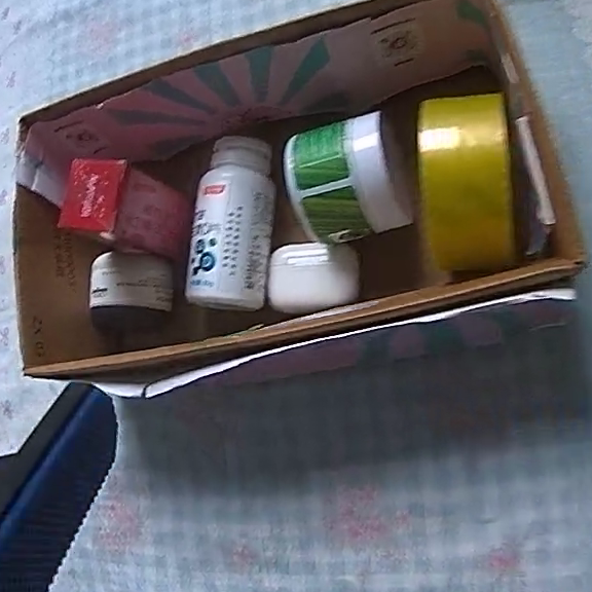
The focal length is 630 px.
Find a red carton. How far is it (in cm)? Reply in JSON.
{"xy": [91, 195], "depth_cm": 33.6}
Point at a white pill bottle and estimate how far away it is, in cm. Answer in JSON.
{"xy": [230, 236], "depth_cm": 37.4}
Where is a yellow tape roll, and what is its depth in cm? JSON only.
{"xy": [465, 185], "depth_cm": 29.8}
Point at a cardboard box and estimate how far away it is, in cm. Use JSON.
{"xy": [45, 298], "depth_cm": 36.2}
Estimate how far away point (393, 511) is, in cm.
34.8
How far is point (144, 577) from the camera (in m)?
0.37
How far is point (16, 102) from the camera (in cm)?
51.7
